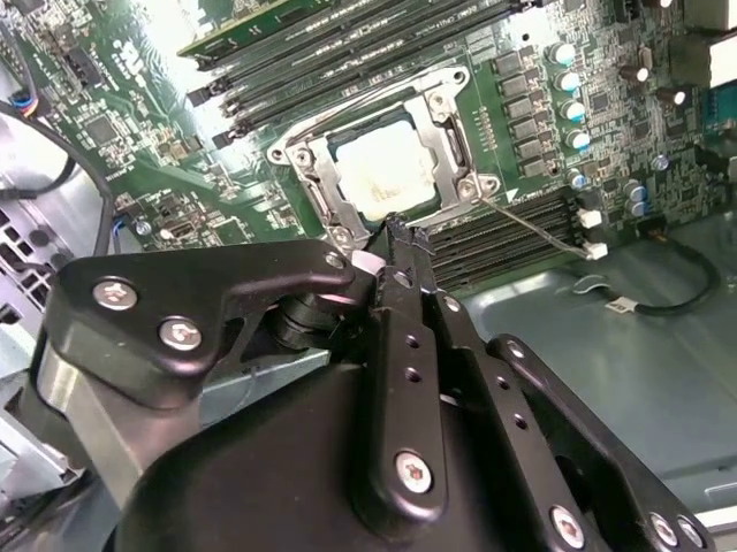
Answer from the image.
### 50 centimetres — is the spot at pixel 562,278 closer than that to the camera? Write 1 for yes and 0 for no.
1

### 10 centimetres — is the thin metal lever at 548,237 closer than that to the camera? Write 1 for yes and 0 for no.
0

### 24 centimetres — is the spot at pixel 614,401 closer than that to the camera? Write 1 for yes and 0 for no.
1

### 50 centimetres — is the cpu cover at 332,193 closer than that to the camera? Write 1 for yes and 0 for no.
1

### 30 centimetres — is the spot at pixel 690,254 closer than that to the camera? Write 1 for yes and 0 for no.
1

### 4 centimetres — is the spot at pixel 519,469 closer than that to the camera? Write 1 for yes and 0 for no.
0

